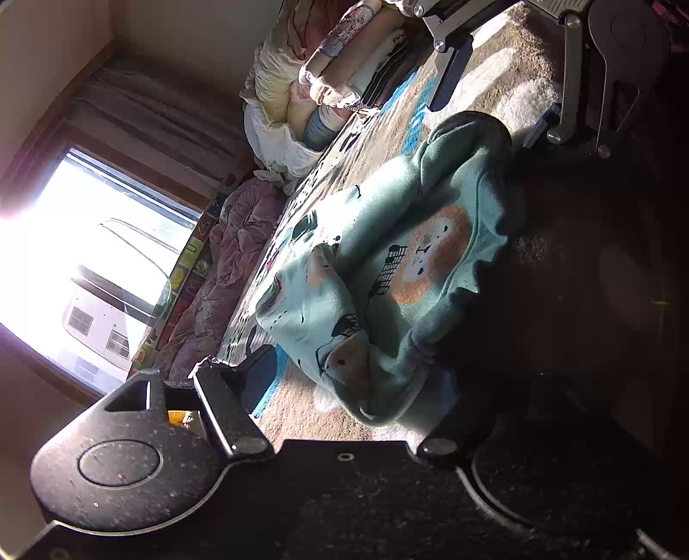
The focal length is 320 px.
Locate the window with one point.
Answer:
[86,276]

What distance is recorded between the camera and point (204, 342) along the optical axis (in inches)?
55.90

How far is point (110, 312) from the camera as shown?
1.600 meters

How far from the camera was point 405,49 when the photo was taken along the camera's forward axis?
0.546m

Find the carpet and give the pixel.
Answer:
[581, 276]

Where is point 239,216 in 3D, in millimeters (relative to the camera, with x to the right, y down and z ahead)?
(-585, -336, 1667)

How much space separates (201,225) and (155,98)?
1039mm

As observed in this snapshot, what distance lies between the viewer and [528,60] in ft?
0.546

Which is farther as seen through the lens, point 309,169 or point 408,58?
point 309,169

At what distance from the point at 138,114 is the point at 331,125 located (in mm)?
1627

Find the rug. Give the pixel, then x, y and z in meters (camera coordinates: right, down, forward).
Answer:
(302,418), at (-0.031, 0.099, 0.209)

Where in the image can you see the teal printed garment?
[388, 276]

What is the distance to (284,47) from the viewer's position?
0.781 meters

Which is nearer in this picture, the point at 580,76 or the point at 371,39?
the point at 580,76

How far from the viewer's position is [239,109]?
6.370ft

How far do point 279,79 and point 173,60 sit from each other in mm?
1536

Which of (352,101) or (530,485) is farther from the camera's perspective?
(352,101)

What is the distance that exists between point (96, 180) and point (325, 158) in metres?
1.797

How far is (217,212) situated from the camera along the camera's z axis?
6.091ft

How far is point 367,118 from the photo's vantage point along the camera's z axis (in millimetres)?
614

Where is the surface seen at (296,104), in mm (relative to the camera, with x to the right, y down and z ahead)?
(-176, -611, 1005)
